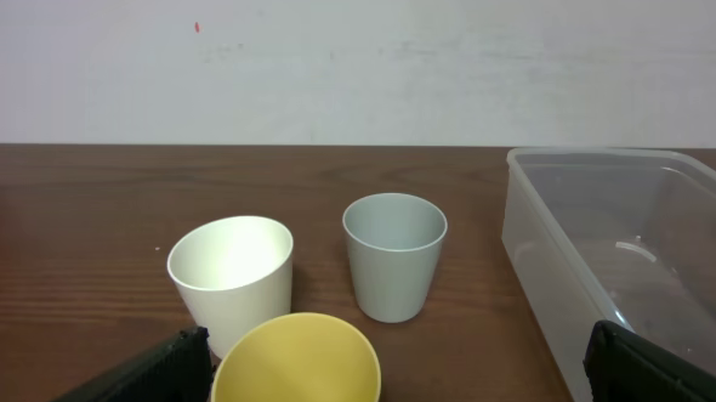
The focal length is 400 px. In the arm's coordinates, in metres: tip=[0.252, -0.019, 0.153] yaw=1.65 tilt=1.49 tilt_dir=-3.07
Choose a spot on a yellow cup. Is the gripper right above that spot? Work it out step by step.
Yellow cup: pixel (297, 373)
Spot straight below the gripper: below the image
Offset right in the image: about -0.045 m
Offset up in the image: about 0.080 m
Image right, in the arm's axes = (cos(yaw), sin(yaw)) = (cos(1.65), sin(1.65)) = (-0.079, 0.997)
Image up, in the arm's axes = (-sin(yaw), cos(yaw)) = (-0.997, -0.079)
Move = offset right * image right + offset up * image up = -0.045 * (-0.079, 0.997) + 0.080 * (-0.997, -0.079) = (-0.076, -0.051) m
New position = tip + move = (0.252, -0.019) + (-0.076, -0.051) = (0.176, -0.070) m
Length of the move = sqrt((-0.076)^2 + (-0.051)^2) = 0.092 m
Lined up (within 0.02 m)? 0.092 >= 0.02, so no
